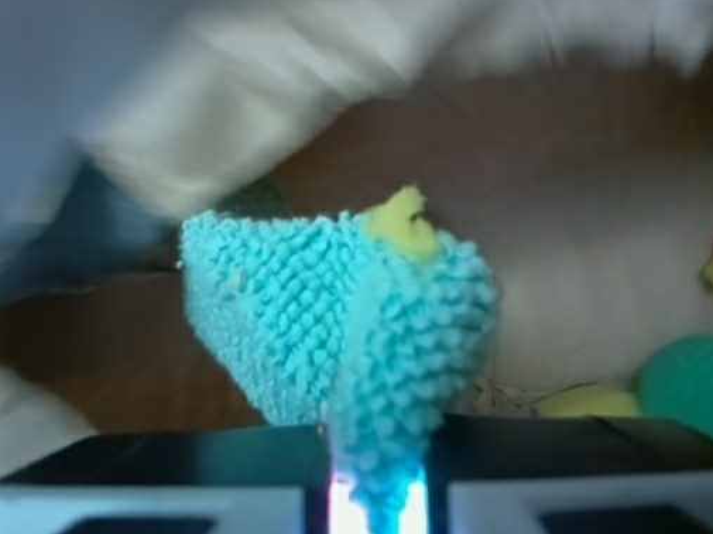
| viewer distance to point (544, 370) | 15.7 cm |
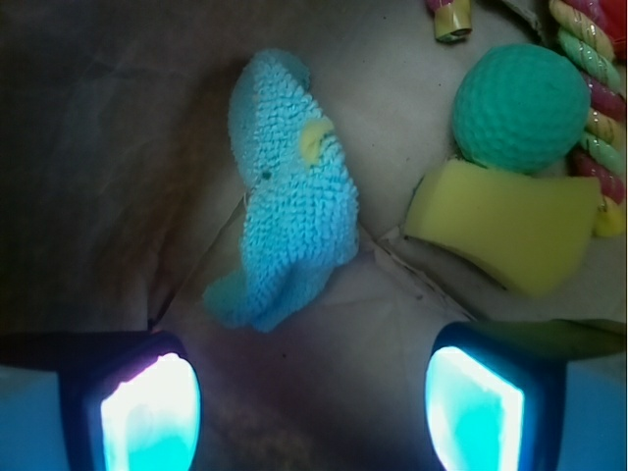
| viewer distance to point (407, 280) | 12.9 cm |
